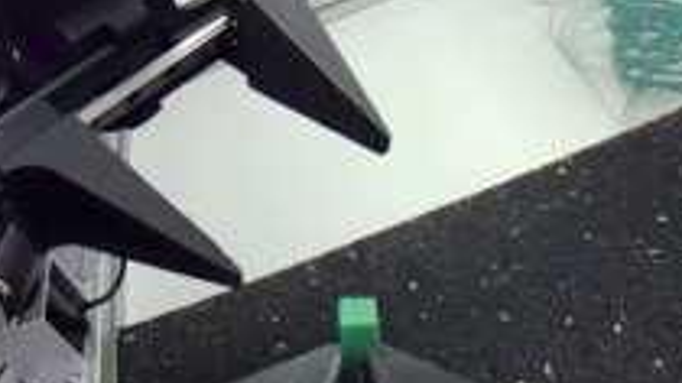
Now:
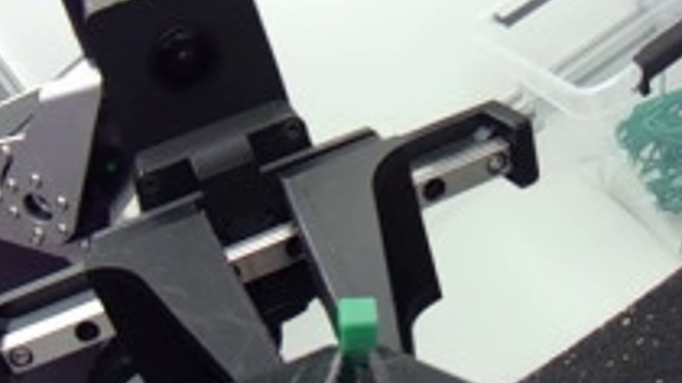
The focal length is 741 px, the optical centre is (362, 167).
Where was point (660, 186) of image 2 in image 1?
[611, 51]
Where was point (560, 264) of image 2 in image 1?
[497, 98]
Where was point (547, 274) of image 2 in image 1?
[483, 104]
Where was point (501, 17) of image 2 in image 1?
out of view
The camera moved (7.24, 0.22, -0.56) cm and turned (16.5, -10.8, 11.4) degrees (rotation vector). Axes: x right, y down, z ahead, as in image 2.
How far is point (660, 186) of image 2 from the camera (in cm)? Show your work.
In image 1: (611, 51)
Lens distortion: too large to triangulate
Estimated depth ≈ 49.1 cm
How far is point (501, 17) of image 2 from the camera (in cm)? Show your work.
In image 1: out of view, so can't triangulate
Estimated depth ≈ 67.7 cm
